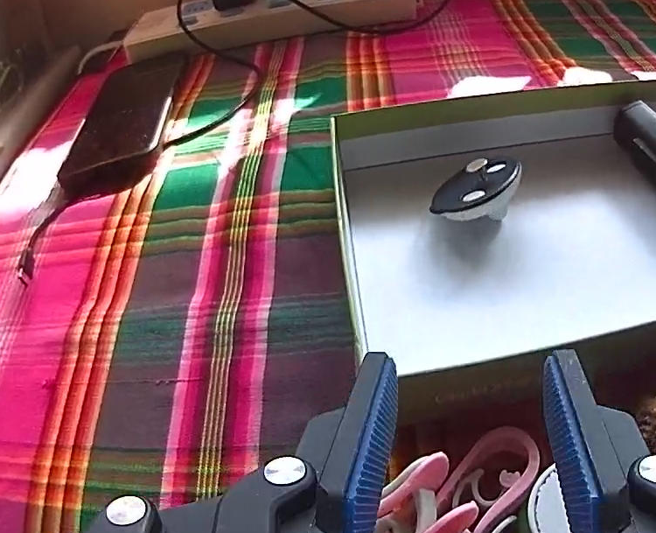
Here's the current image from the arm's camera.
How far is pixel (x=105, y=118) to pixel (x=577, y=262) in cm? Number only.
31.9
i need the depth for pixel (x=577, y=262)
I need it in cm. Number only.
21.4
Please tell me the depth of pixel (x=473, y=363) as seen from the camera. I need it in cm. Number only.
15.4
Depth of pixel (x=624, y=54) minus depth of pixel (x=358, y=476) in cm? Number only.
24.9
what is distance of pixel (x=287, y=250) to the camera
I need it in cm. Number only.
25.1
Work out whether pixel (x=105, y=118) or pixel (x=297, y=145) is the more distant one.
pixel (x=105, y=118)
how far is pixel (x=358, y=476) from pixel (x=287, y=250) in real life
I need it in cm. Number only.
17.5
